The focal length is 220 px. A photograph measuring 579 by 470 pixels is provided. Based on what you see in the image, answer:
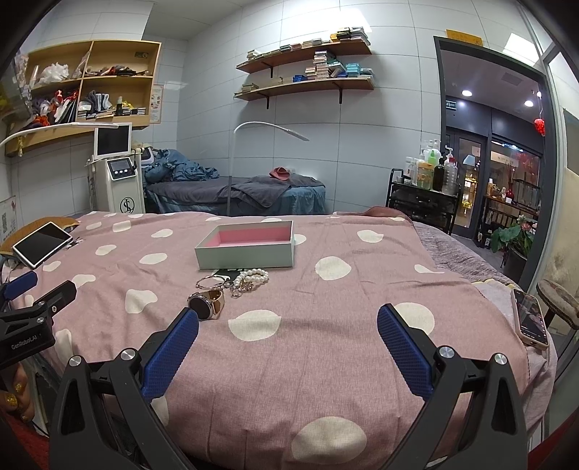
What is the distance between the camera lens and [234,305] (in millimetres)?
317

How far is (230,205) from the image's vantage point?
1.200 m

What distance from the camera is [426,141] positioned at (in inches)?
44.65

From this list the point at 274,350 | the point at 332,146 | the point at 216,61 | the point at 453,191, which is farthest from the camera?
the point at 216,61

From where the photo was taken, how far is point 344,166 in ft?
5.009

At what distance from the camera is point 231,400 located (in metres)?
0.166

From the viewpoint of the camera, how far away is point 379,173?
1.397m

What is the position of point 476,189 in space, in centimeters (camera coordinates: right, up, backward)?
(329.7, 96.2, -279.8)

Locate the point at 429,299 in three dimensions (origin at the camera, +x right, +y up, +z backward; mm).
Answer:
(209, -84, -277)

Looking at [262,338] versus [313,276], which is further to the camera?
[313,276]

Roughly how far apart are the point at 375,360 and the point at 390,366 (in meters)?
0.019

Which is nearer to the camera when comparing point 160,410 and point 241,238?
point 160,410

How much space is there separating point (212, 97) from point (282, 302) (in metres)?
2.601

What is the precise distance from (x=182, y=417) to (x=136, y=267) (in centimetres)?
36.7

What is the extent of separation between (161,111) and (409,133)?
2.948 m

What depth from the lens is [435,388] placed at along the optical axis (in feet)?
0.149

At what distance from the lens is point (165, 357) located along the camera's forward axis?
68 mm
